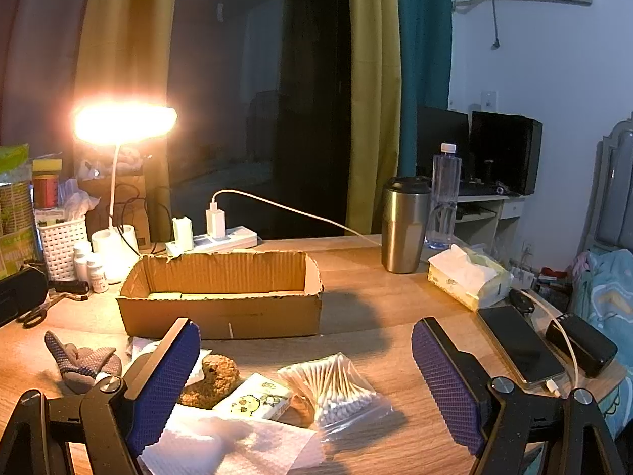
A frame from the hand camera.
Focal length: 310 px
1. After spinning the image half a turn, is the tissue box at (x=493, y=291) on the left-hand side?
yes
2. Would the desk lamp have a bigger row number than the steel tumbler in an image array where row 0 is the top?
no
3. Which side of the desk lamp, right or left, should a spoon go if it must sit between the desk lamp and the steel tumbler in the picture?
right
